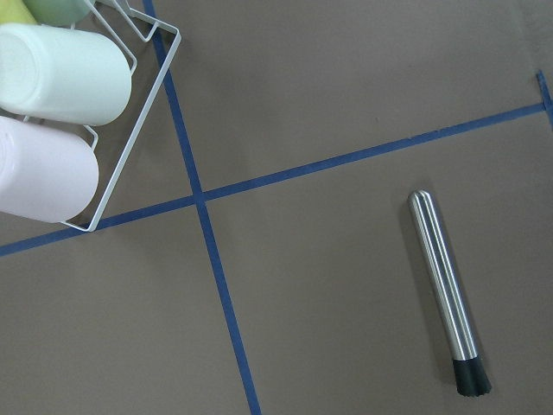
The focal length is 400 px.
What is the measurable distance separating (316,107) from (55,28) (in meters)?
0.250

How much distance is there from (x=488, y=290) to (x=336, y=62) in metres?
0.294

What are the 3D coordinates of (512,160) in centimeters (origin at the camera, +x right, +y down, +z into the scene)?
(26.0, -5.5, 44.2)

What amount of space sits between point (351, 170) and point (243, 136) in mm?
121

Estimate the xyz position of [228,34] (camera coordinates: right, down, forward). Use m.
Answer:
(-0.052, -0.189, 0.433)

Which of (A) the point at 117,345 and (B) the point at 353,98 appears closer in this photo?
(A) the point at 117,345

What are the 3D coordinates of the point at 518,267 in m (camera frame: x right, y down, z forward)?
(0.261, 0.062, 0.432)

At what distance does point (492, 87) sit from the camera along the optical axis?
448 mm

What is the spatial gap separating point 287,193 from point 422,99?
0.182 meters

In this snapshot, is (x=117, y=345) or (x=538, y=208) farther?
(x=538, y=208)

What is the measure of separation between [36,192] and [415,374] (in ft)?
1.264

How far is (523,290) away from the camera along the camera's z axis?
0.430m

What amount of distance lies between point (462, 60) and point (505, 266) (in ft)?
0.759

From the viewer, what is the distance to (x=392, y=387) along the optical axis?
413 mm

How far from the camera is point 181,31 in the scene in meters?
0.430

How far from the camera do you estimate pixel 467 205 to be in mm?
435

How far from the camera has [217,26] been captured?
43.3 cm

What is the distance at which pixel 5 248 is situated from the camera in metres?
0.401

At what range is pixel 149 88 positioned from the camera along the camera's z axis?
0.422 m

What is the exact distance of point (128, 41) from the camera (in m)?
0.424

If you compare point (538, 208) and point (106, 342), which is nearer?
point (106, 342)
